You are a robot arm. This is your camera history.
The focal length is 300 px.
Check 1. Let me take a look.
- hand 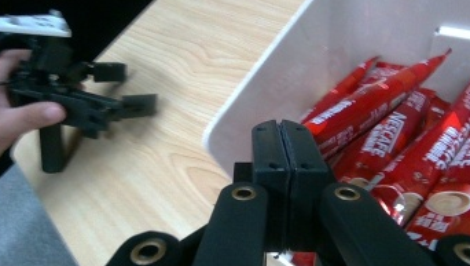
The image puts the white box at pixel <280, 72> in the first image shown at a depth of 15.9 centimeters.
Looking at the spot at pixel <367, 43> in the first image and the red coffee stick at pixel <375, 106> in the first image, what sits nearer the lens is the red coffee stick at pixel <375, 106> in the first image.
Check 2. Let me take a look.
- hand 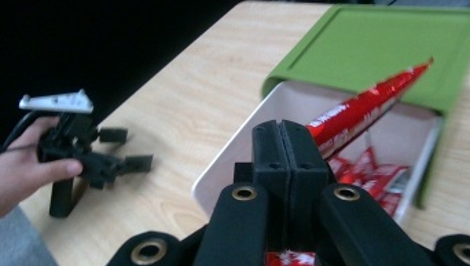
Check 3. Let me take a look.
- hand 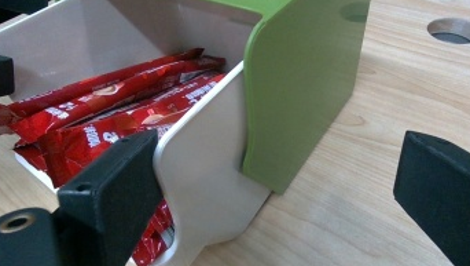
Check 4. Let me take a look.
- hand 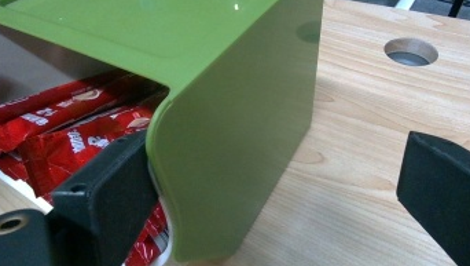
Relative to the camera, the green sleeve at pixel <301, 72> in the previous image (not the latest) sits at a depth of 14.6 centimeters.
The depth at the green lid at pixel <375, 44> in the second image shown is 24.9 centimeters.
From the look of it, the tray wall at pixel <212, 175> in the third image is 11.3 centimeters from the camera.
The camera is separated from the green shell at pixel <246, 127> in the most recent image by 13.1 centimeters.
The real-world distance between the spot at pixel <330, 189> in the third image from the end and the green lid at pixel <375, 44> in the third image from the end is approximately 21.8 centimeters.
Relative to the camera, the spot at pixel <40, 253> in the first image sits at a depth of 114.0 centimeters.
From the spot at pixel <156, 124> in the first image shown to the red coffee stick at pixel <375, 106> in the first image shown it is 23.5 centimeters.
